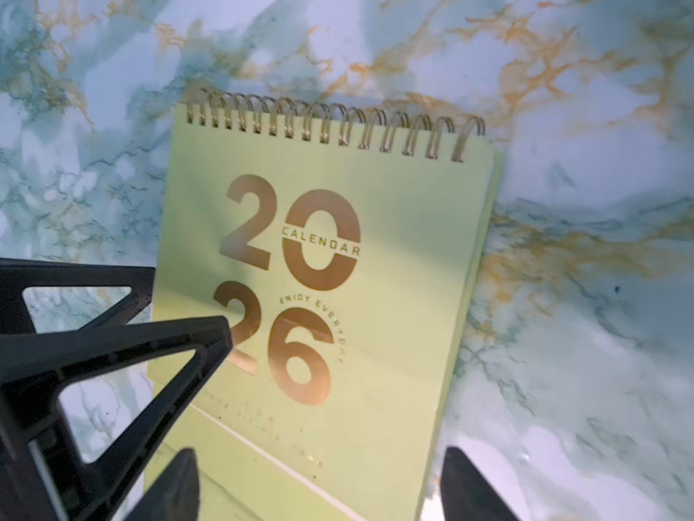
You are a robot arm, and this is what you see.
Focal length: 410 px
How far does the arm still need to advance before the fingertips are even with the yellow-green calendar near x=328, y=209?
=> 3.9 inches
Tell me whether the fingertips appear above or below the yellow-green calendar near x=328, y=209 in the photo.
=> below
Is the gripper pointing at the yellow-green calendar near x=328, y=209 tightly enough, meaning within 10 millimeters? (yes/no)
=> no
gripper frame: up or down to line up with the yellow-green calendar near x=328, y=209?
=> up
